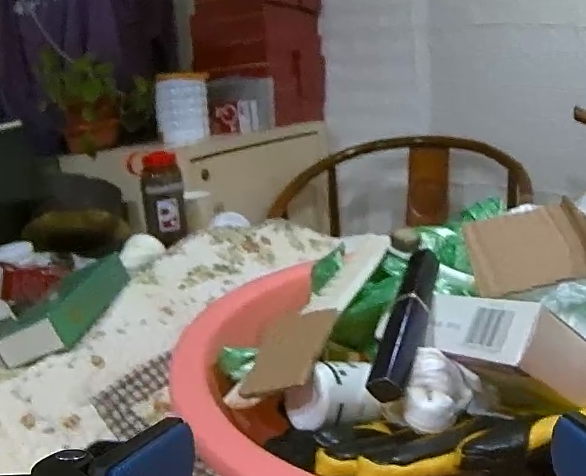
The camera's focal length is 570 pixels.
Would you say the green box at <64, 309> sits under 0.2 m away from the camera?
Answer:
No.
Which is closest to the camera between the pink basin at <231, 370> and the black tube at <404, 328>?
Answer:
black tube
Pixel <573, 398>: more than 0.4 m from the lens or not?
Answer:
No.
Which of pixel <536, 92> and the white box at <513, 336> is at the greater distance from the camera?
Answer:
pixel <536, 92>
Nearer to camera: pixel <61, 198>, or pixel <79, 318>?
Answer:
pixel <79, 318>
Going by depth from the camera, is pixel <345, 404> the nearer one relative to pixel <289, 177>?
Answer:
Yes.
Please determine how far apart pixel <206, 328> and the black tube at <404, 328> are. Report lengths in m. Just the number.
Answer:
0.156
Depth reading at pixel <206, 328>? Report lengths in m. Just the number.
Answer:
0.375
